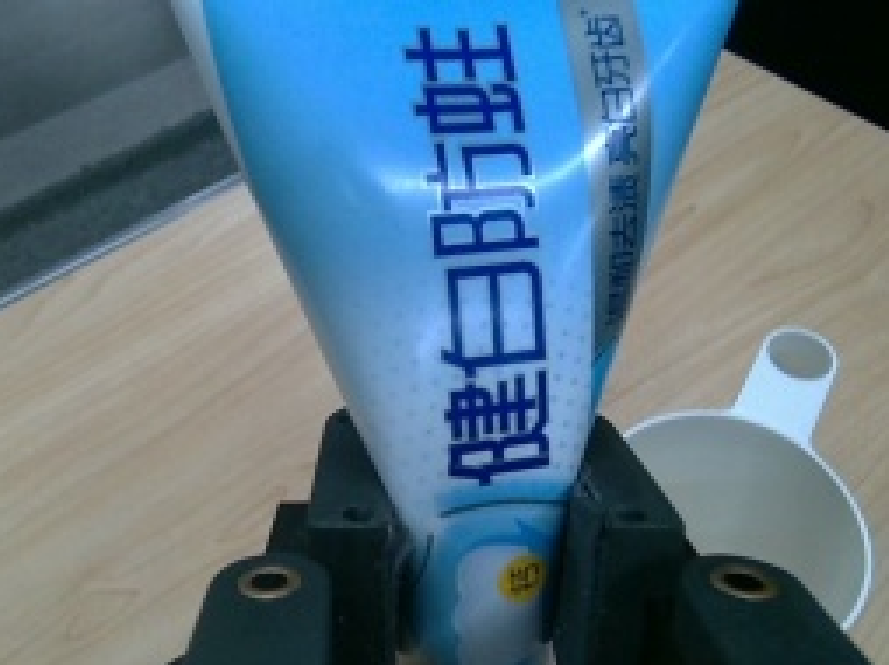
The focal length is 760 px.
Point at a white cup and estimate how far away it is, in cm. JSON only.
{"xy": [757, 495], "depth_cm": 23.6}
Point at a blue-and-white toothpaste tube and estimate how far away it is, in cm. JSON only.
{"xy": [460, 131], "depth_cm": 7.3}
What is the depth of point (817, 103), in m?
0.463
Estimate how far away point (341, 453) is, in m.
0.092
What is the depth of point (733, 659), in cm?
6.1
